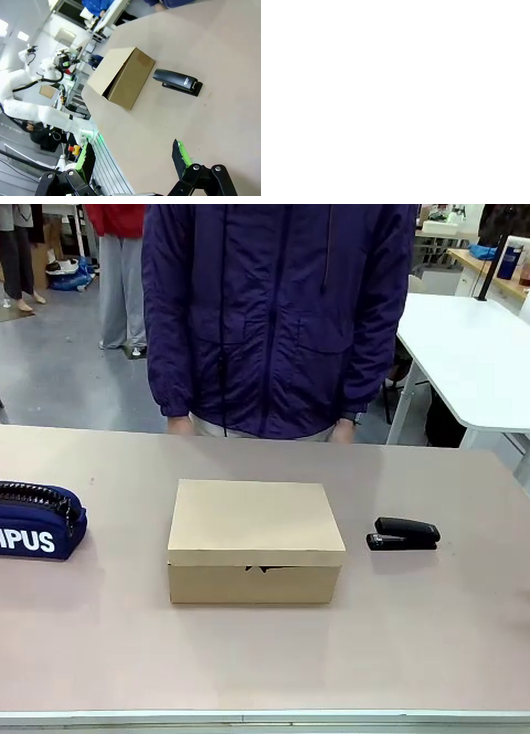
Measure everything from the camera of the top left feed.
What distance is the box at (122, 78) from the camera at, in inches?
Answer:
17.3 inches
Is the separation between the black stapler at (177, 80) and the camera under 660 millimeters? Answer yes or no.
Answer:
Yes
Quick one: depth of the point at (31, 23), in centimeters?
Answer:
336.9 centimeters
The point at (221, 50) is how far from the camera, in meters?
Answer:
0.280 meters
